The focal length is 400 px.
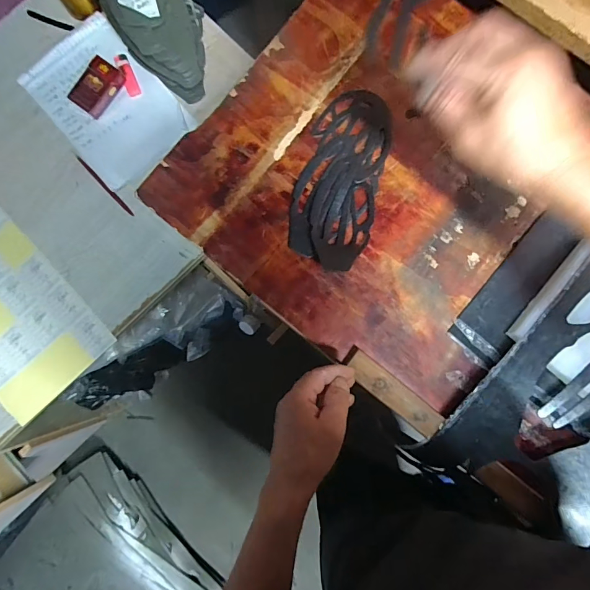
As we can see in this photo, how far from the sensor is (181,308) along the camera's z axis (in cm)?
107.0

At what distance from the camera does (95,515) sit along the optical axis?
115.7 cm

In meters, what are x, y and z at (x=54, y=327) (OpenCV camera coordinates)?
(-0.398, 0.054, 0.666)

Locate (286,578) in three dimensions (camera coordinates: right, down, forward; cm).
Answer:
(-0.8, 25.8, 36.6)

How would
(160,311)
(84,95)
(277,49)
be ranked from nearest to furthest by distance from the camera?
1. (277,49)
2. (84,95)
3. (160,311)

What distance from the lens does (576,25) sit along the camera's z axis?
1.564 feet

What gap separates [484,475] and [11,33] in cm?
102.7

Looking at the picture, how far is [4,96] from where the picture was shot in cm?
69.1

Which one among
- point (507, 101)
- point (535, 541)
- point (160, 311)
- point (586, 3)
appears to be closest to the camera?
point (507, 101)

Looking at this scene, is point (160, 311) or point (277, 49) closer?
point (277, 49)

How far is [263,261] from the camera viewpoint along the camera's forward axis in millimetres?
543

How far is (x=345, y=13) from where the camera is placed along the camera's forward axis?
574 mm

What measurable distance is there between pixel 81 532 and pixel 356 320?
112.2cm

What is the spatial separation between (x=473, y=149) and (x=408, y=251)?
246 mm

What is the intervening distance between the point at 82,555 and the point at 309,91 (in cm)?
131.5

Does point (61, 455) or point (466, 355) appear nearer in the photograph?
point (466, 355)

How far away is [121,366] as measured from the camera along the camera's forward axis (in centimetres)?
106.6

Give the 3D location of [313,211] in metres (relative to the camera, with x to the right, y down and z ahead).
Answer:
(0.025, -0.113, 0.543)

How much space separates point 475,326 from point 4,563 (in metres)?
1.400

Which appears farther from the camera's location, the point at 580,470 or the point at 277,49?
the point at 277,49

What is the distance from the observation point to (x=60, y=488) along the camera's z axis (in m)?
1.180

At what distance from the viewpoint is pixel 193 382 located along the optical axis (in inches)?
53.58

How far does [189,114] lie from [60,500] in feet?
3.717
